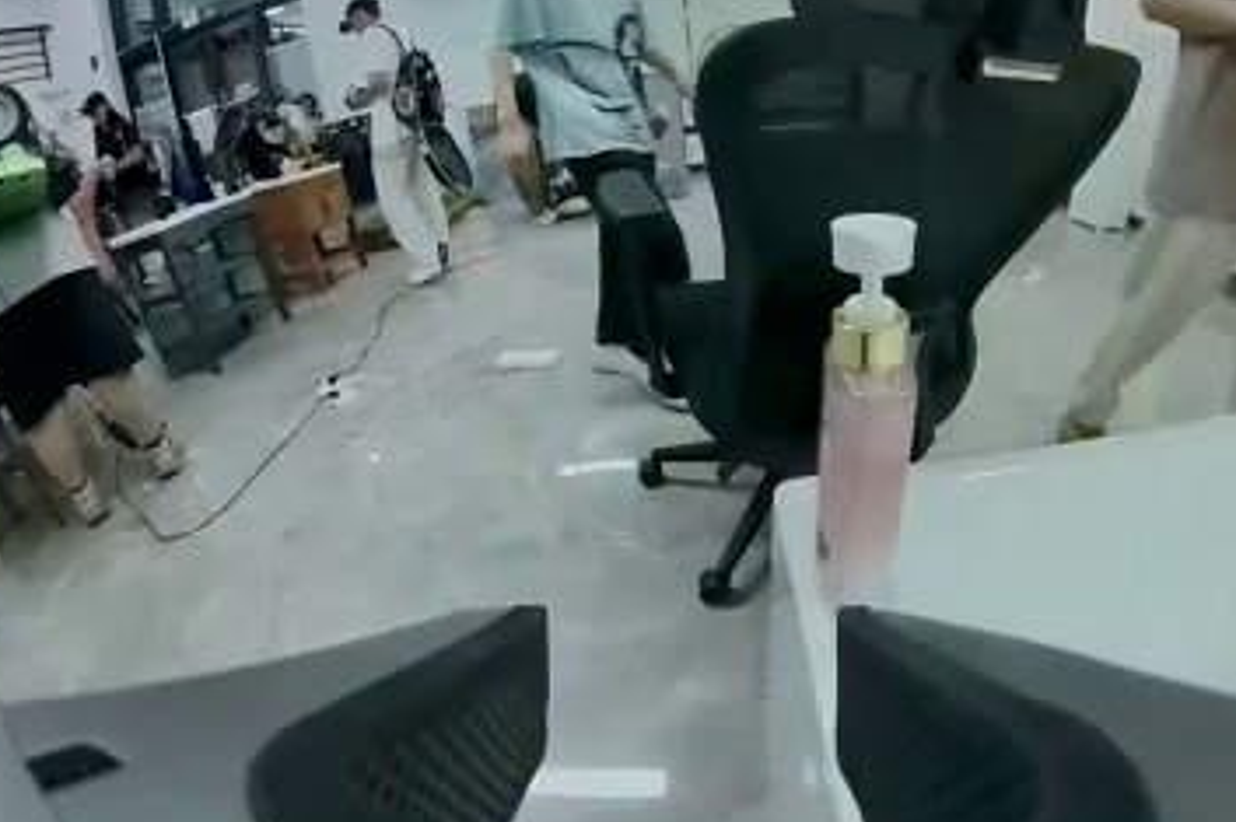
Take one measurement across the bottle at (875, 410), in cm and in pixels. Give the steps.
Real span ≈ 4.4 cm
Edges: (824, 408), (915, 413)
Span in the image = √((915 − 824)² + (413 − 408)²) = 91 px
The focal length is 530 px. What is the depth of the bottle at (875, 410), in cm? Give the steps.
Distance from the camera = focal length × real span / span in the image = 530 × 4.4 / 91 = 25.6 cm
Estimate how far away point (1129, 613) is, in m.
0.278
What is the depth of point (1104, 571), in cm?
31.1
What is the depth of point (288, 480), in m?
1.379
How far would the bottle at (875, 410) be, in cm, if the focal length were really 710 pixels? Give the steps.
Distance from the camera = focal length × real span / span in the image = 710 × 4.4 / 91 = 34.3 cm
